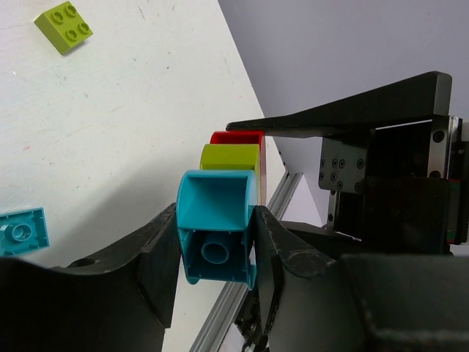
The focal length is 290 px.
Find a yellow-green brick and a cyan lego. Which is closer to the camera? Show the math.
Yellow-green brick: at (61, 23), depth ≈ 25.0 cm
Cyan lego: at (217, 199), depth ≈ 13.8 cm
Comparison: 13.8 < 25.0
Closer to the camera: cyan lego
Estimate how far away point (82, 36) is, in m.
0.266
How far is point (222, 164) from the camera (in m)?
0.160
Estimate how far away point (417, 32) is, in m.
0.449
